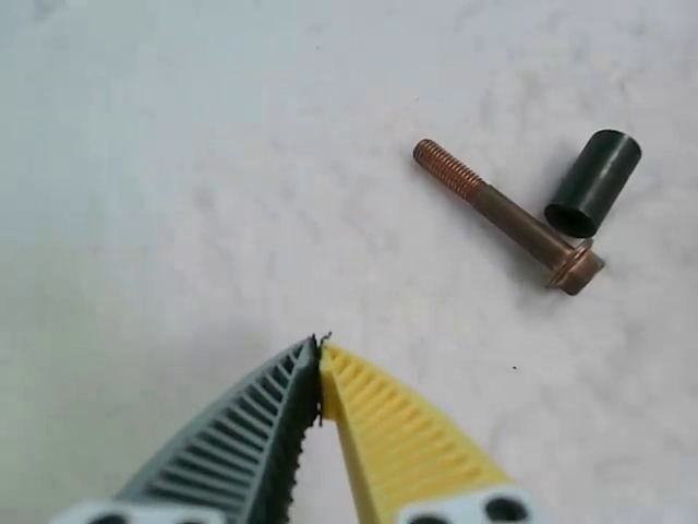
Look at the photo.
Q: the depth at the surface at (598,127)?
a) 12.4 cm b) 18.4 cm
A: b
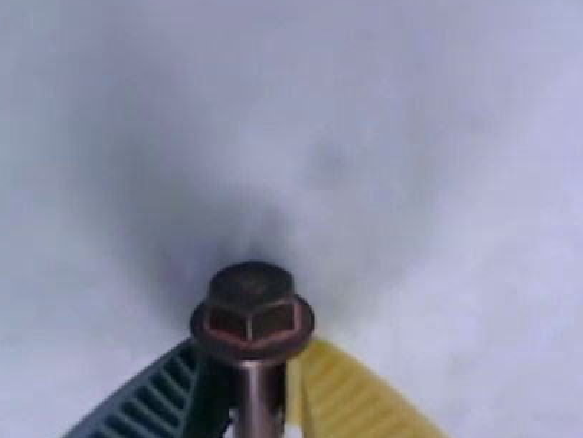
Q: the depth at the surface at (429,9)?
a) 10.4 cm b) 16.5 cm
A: a
